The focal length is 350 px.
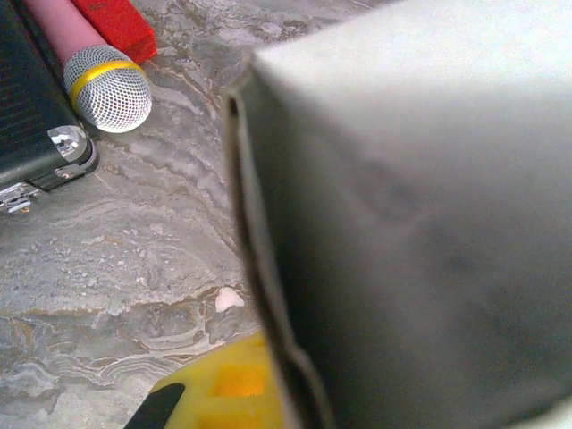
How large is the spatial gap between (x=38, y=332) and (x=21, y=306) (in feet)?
0.068

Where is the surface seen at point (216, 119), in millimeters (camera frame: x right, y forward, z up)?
(-60, 285, 78)

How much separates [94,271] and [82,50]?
0.483 feet

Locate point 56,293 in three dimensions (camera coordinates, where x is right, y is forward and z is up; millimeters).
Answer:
(-161, 239, -54)

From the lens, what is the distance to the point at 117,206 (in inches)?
10.11

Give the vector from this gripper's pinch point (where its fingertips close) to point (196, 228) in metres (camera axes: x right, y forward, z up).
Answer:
(-0.074, 0.178, 0.025)

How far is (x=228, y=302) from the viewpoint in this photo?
270 millimetres

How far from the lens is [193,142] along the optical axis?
0.278 meters

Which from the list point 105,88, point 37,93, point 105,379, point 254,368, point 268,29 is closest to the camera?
point 254,368

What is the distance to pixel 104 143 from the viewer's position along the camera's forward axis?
0.852 ft

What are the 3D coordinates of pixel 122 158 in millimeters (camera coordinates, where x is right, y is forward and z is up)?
(-126, 262, 42)

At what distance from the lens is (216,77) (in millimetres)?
290

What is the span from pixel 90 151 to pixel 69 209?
0.188ft

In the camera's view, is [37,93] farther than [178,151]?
No

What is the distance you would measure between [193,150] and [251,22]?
0.127 meters

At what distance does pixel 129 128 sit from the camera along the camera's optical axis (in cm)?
24.3

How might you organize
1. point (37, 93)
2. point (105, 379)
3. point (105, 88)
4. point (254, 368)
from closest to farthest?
point (254, 368)
point (37, 93)
point (105, 88)
point (105, 379)

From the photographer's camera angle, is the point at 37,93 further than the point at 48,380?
No

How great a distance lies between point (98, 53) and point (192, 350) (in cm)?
21.3

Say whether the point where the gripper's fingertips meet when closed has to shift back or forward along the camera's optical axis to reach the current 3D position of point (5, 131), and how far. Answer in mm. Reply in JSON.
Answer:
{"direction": "forward", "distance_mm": 93}

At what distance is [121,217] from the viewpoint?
0.257 meters

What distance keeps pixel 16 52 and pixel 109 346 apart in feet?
0.627

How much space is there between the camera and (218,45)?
11.56 inches

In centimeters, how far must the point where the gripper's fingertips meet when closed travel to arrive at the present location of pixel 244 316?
18.8

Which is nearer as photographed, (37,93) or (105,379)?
(37,93)

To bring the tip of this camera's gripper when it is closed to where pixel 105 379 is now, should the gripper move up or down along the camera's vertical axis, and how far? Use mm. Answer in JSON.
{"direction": "down", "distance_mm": 79}

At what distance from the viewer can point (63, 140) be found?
0.195 metres
